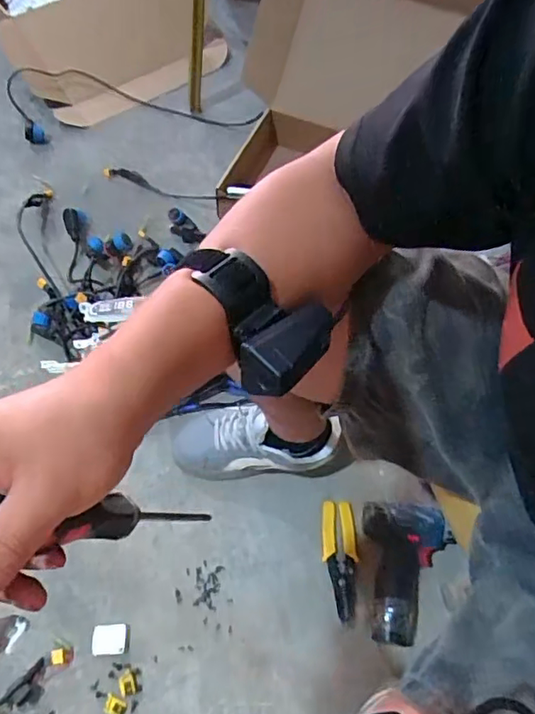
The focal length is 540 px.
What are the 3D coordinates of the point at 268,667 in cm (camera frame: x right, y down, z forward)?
(0.1, 40.6, 71.3)

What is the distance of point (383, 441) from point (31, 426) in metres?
0.35

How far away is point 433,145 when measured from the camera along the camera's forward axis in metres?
0.30

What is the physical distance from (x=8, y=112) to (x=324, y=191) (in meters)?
1.17

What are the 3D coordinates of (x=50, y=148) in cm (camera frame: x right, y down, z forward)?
(-47.0, -45.0, 117.7)

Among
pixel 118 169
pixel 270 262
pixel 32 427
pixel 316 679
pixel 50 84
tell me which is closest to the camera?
pixel 32 427

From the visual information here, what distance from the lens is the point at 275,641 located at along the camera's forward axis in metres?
0.73

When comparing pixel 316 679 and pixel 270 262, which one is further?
pixel 316 679

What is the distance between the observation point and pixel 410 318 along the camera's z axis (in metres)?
0.43

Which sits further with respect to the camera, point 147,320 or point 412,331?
point 412,331

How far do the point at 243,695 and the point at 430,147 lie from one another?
67.7 cm

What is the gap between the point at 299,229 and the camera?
0.35 m

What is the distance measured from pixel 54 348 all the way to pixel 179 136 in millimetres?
569

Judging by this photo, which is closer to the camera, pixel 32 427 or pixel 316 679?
pixel 32 427

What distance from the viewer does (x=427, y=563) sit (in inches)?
31.29

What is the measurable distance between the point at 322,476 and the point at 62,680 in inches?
17.61

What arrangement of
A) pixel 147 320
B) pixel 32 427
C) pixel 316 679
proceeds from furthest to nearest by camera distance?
1. pixel 316 679
2. pixel 147 320
3. pixel 32 427

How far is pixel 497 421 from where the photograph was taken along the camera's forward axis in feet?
1.54

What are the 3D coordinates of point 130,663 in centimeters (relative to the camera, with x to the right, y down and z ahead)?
(-18.4, 41.0, 72.9)

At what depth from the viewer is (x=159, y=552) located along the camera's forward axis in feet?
2.63

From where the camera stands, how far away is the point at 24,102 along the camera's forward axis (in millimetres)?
1235

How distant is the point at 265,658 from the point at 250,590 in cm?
8.9

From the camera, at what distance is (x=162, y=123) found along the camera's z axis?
48.99 inches
